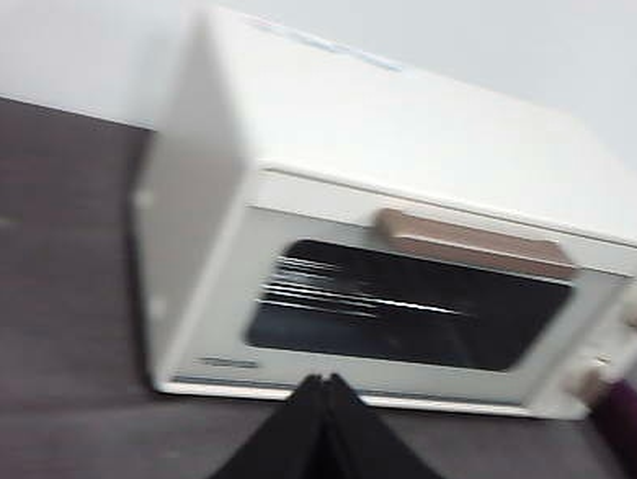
* **the handle at (428, 239) forward separation from the jaw tips along the gripper's pointing direction (m):** 0.274
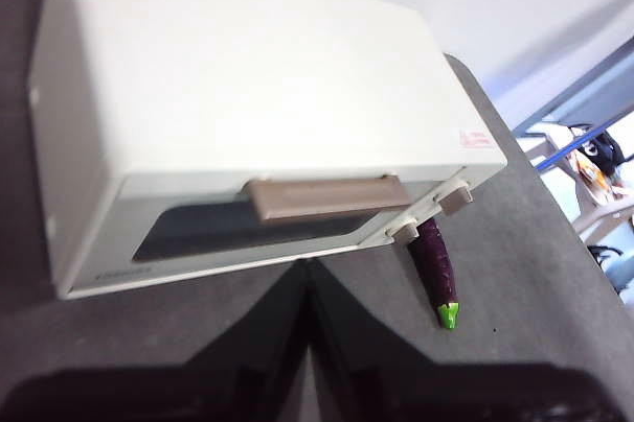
* **the handle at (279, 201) forward separation from the jaw tips along the gripper's pointing direction (m):** 0.163
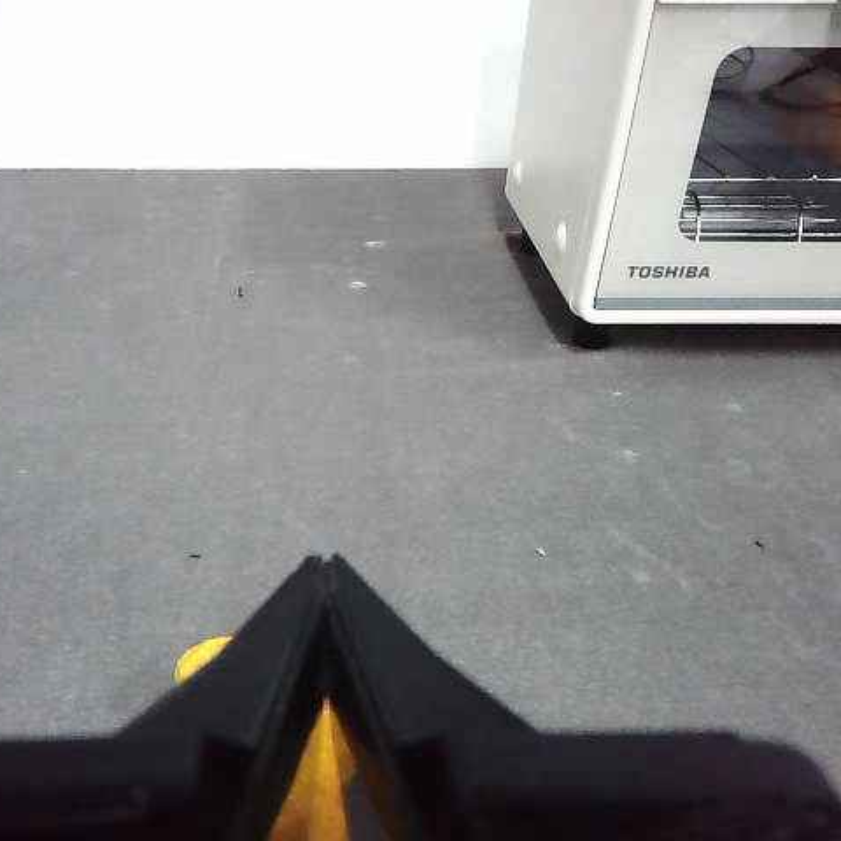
* **the oven forward separation from the jaw tips along the gripper's pointing direction (m):** 0.281
